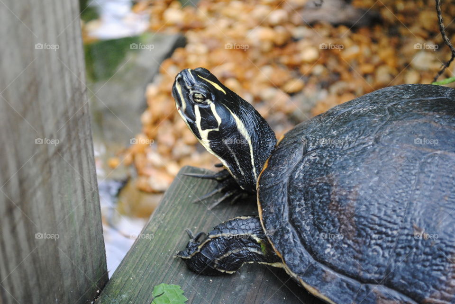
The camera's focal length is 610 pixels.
Can you tell how far the rock seen at <425, 61> is from the camera?
a) 0.792 metres b) 0.382 metres
-> a
i need the depth for the green leaf seen at <168, 294>
a) 0.238 metres b) 0.413 metres
-> b
